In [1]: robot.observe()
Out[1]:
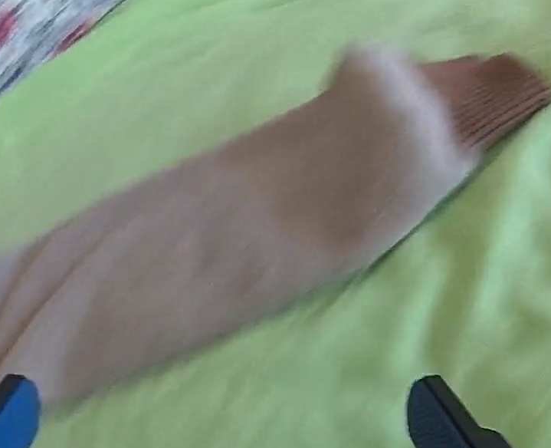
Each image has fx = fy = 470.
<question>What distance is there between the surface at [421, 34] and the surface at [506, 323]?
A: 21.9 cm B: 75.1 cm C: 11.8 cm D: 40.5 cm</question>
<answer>A: 21.9 cm</answer>
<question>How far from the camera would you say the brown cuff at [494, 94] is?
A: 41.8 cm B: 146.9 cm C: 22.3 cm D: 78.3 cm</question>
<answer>C: 22.3 cm</answer>
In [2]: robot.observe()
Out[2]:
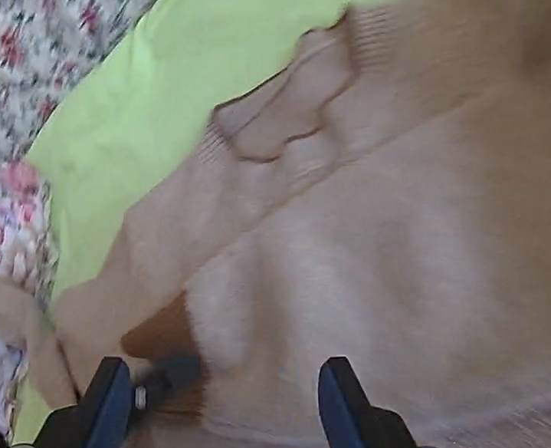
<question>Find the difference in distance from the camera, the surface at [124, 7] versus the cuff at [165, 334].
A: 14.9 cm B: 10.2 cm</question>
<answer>A: 14.9 cm</answer>
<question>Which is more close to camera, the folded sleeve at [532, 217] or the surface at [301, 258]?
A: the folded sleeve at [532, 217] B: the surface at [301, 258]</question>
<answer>A: the folded sleeve at [532, 217]</answer>
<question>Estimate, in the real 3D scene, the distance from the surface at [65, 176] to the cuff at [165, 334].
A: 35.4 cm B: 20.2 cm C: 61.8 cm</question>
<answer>A: 35.4 cm</answer>
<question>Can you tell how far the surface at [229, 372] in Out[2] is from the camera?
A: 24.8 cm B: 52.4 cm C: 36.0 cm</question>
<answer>A: 24.8 cm</answer>
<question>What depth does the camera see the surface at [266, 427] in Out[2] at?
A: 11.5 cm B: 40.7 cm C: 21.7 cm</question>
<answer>C: 21.7 cm</answer>
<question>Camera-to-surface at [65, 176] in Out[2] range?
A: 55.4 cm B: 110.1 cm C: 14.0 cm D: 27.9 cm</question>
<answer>A: 55.4 cm</answer>
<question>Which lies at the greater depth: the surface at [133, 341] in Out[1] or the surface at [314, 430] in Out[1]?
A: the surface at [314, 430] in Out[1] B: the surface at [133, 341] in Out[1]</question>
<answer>B: the surface at [133, 341] in Out[1]</answer>
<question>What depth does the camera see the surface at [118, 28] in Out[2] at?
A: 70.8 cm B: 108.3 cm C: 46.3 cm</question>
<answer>C: 46.3 cm</answer>
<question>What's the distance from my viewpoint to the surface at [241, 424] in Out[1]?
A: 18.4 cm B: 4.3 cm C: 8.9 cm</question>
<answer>A: 18.4 cm</answer>
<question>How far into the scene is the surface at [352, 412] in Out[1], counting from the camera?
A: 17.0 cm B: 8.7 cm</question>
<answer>A: 17.0 cm</answer>
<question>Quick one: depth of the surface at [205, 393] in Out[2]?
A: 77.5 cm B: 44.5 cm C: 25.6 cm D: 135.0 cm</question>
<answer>C: 25.6 cm</answer>
